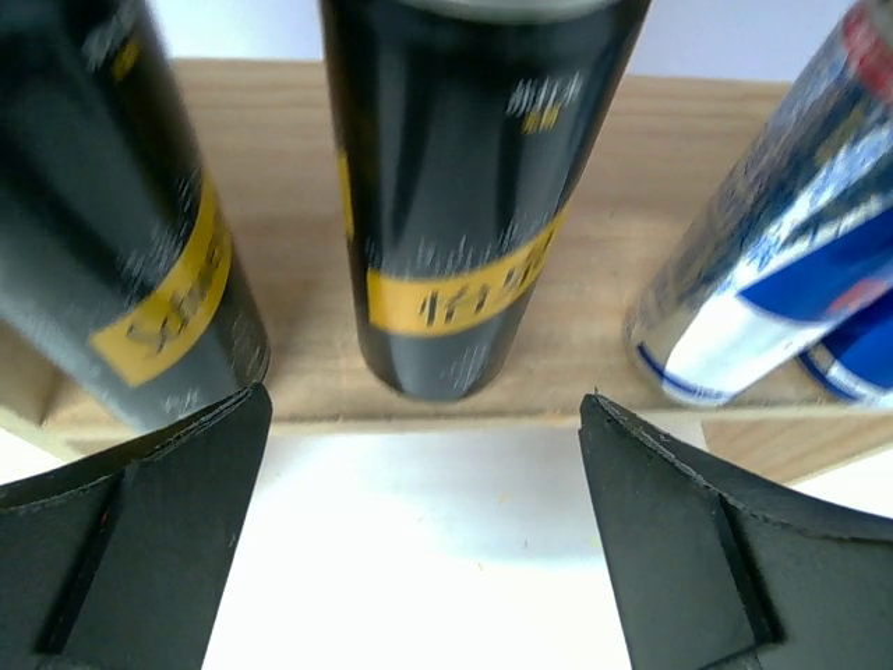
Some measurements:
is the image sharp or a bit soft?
It's a bit soft, with the lettering on the cans looking blurry.
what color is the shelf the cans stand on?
It's a light tan, pale wood color.
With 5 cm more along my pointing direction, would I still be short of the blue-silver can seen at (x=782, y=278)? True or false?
False
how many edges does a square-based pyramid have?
A square-based pyramid has eight edges.
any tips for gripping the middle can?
Center the jaws around its sides and close gently so the thin wall doesn't dent.
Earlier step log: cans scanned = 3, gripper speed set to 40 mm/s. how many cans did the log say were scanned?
3 cans
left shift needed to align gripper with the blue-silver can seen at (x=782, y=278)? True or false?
False
